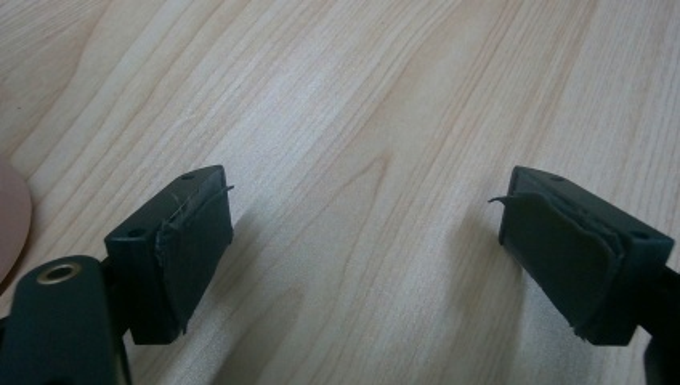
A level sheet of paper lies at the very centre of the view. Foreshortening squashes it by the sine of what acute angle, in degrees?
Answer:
66
